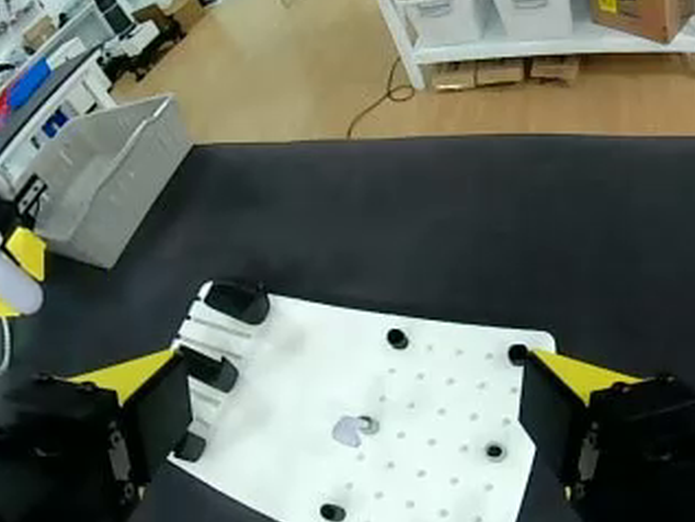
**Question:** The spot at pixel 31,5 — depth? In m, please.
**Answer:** 3.02 m.

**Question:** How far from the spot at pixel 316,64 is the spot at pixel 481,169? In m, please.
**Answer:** 2.09 m.

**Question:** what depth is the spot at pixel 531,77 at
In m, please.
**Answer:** 1.52 m.

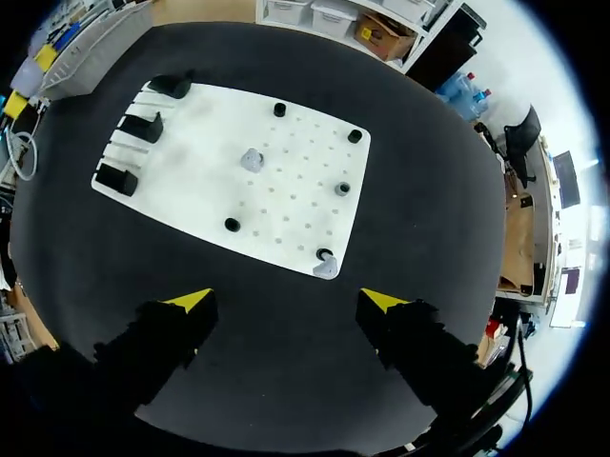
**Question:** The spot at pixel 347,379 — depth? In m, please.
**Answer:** 0.16 m.

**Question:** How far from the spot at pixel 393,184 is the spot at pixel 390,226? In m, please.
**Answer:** 0.05 m.

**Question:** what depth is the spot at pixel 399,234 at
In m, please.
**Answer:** 0.19 m.

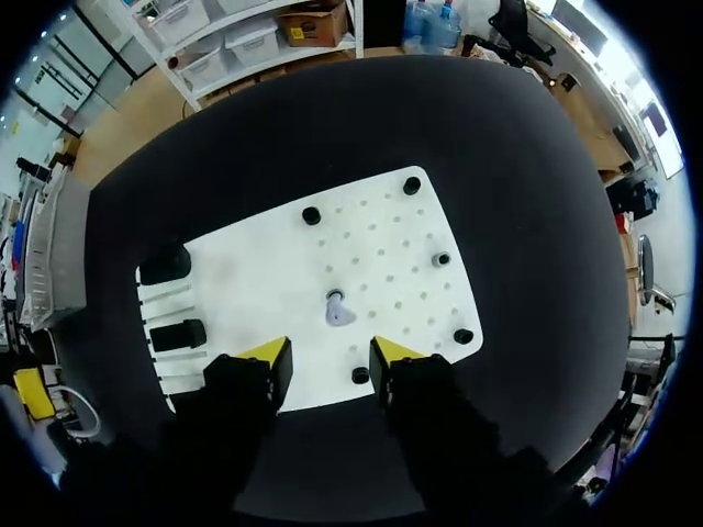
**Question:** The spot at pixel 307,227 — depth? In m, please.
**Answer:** 0.17 m.

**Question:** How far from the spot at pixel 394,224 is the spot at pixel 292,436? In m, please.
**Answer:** 0.19 m.

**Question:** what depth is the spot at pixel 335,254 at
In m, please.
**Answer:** 0.17 m.

